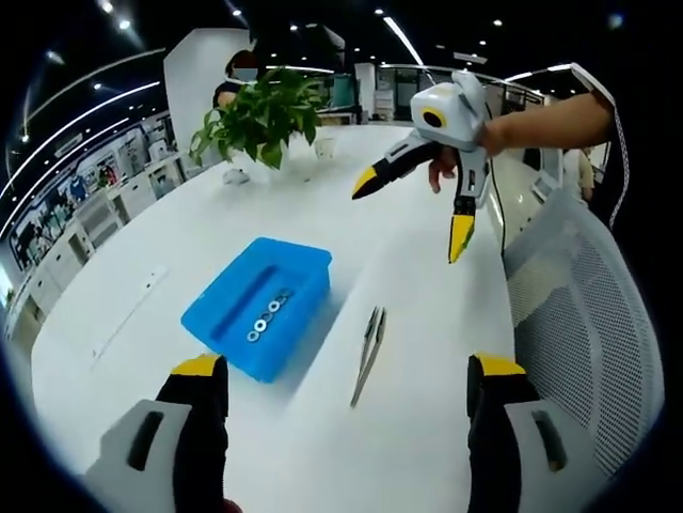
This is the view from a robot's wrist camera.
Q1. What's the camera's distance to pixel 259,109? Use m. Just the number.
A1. 0.425

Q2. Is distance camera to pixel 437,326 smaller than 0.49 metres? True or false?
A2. True.

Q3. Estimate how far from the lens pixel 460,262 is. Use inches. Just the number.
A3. 12.5

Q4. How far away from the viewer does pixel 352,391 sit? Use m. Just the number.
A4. 0.191

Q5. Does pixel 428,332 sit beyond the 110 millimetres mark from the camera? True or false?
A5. True.

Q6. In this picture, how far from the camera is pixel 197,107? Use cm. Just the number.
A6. 257.6

